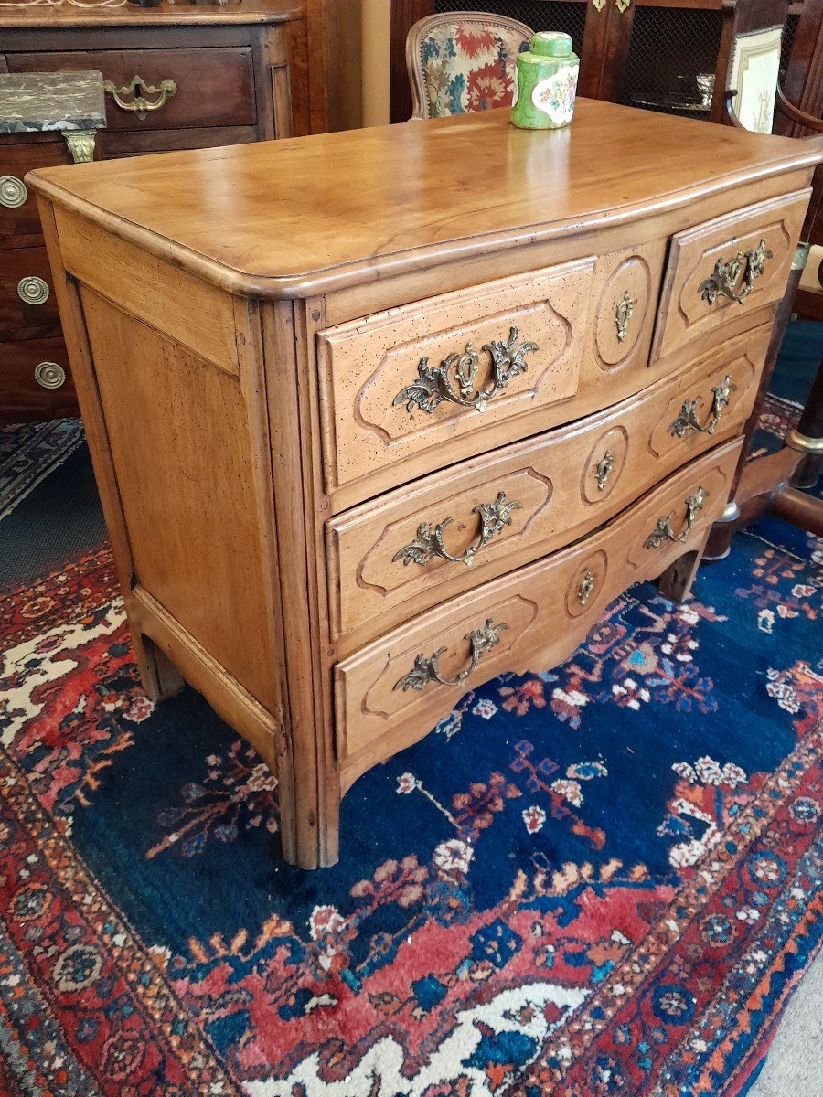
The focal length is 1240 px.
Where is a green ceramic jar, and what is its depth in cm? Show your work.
Location: (545, 82)
Endpoints: (537, 128), (555, 31)
Size in pixels = √((555 - 537)² + (128 - 31)²) = 99 px
True size ≈ 16.4 cm
Distance from the camera = focal length · true size / size in pixels = 1240 · 16.4 / 99 = 205.4 cm
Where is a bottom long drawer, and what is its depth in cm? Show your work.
Location: (516, 618)
Endpoints: (338, 733), (740, 446)
Size in pixels = √((740 - 338)² + (733 - 446)²) = 494 px
True size ≈ 77.5 cm
Distance from the camera = focal length · true size / size in pixels = 1240 · 77.5 / 494 = 194.5 cm
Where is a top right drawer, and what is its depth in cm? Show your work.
Location: (726, 270)
Endpoints: (652, 345), (807, 193)
Size in pixels = √((807 - 652)² + (345 - 193)²) = 217 px
True size ≈ 34.7 cm
Distance from the camera = focal length · true size / size in pixels = 1240 · 34.7 / 217 = 198.3 cm
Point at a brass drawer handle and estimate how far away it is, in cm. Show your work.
Location: (465, 377)
Endpoints: (391, 404), (539, 347)
Size in pixels = √((539 - 391)² + (404 - 347)²) = 159 px
True size ≈ 20.6 cm
Distance from the camera = focal length · true size / size in pixels = 1240 · 20.6 / 159 = 160.7 cm
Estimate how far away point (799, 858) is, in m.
2.014
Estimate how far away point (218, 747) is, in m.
2.155
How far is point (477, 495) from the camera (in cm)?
176.9
